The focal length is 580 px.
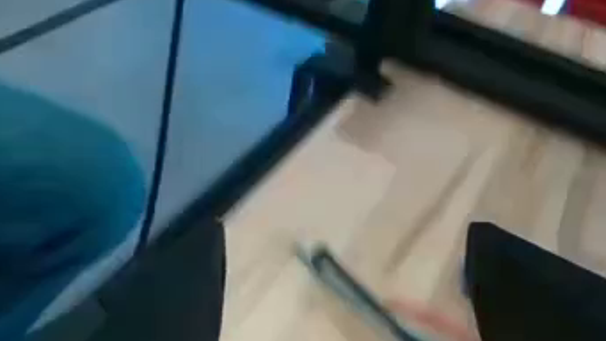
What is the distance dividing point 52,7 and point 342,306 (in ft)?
6.591

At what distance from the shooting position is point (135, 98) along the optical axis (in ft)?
5.393

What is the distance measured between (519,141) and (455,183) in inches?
2.66

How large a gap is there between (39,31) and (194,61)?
515mm

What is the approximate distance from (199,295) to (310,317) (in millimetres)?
162

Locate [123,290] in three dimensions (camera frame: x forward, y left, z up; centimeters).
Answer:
(7.3, 2.3, -1.5)

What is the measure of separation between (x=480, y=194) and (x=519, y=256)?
0.231 meters

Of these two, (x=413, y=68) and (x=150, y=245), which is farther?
(x=413, y=68)

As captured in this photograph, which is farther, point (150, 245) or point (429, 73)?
point (429, 73)

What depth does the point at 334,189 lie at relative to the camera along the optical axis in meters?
0.298

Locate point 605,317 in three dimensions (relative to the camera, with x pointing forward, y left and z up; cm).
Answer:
(7.0, -3.6, -1.7)

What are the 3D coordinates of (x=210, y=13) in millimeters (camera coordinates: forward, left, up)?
(2076, 338, 575)

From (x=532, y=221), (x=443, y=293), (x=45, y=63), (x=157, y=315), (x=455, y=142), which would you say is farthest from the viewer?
(x=45, y=63)

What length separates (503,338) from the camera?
0.091 metres

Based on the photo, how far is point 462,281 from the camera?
26.5cm

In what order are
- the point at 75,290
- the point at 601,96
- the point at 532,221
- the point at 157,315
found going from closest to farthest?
the point at 157,315, the point at 75,290, the point at 532,221, the point at 601,96

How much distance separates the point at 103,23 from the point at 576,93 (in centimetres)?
181.7

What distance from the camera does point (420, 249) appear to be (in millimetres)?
275

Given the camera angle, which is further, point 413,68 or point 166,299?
point 413,68

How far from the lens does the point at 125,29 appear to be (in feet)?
6.295

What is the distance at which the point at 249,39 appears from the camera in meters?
1.973

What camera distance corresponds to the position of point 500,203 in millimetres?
309

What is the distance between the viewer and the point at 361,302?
0.248 m
